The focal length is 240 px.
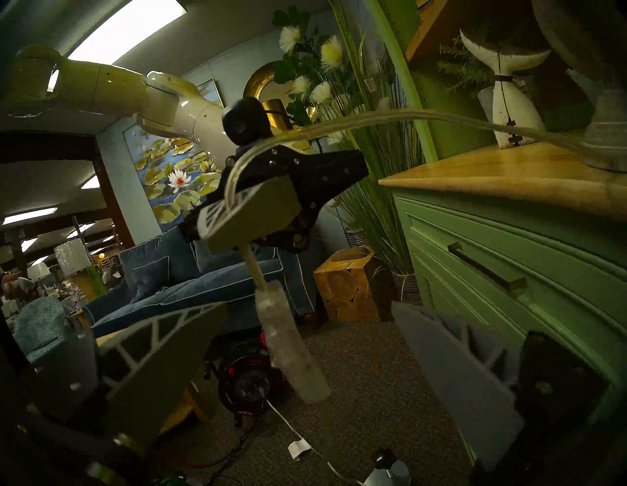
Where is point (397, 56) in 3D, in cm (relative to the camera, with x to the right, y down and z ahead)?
(24.6, -51.9, 59.6)

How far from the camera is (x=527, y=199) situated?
15.7cm

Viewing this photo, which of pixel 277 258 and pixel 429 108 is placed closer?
pixel 429 108

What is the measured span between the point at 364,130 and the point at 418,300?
0.934 meters

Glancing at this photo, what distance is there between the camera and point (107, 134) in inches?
91.72

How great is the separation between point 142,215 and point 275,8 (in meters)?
2.470

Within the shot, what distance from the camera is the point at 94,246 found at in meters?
3.586

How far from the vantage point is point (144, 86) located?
1.187 ft

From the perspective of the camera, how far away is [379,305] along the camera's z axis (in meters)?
1.326

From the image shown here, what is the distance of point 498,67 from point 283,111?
5.306 feet

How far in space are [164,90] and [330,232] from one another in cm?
187.1

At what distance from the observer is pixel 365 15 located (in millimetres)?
1120

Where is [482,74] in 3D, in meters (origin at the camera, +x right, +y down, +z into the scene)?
(0.357, -0.345, 0.406)

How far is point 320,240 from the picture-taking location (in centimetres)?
218.8

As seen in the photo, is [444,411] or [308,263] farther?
[308,263]

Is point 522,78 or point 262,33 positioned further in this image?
point 262,33

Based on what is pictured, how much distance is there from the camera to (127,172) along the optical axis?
95.12 inches

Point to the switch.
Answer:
[290, 343]
